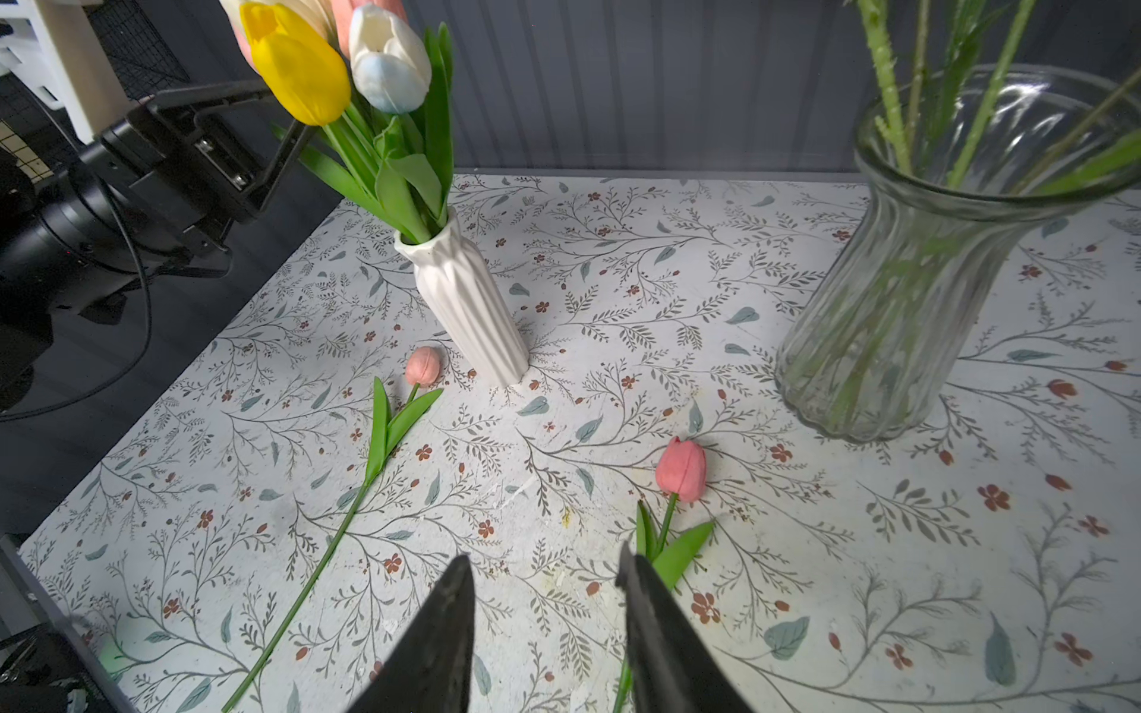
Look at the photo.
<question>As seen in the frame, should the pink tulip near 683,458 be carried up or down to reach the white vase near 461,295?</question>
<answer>up</answer>
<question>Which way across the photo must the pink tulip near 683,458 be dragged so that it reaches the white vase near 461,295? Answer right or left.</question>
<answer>left</answer>
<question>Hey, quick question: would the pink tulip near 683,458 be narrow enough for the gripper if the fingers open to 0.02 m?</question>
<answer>no</answer>
